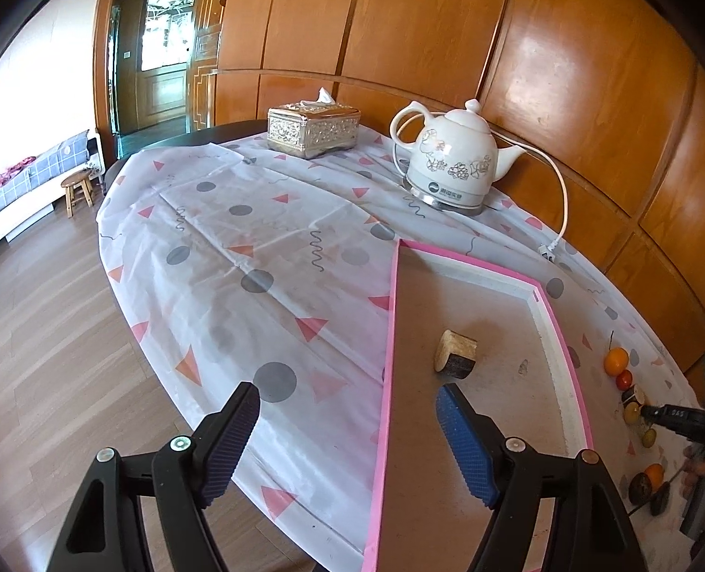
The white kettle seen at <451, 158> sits 396 mm from the camera.
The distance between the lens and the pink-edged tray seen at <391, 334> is 198 mm.
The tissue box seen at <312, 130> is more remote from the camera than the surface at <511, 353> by 237 mm.
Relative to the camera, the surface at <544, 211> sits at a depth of 463 mm.
